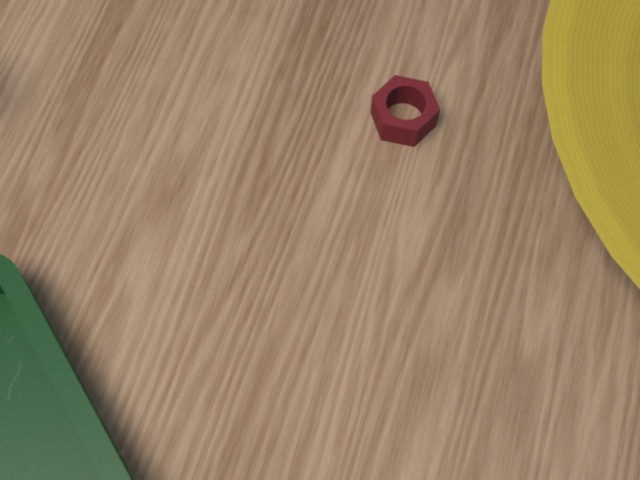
### For this photo, is the spot at pixel (248, 149) or the spot at pixel (103, 432) closer to the camera?
A) the spot at pixel (103, 432)
B) the spot at pixel (248, 149)
A

### Is the distance from the camera to the spot at pixel (19, 458) greater than the distance to the nut at (405, 95)?
A) Yes
B) No
B

### how far away is the spot at pixel (178, 339) from the camera in this shot
A) 28.5 cm
B) 10.3 cm
C) 17.1 cm
A

### Range to the spot at pixel (394, 406)?
A) 27.7 cm
B) 16.4 cm
A

### I want to know how far the spot at pixel (511, 264) is from the camera.
A) 55.7 cm
B) 104.5 cm
C) 29.6 cm
D) 15.8 cm
C

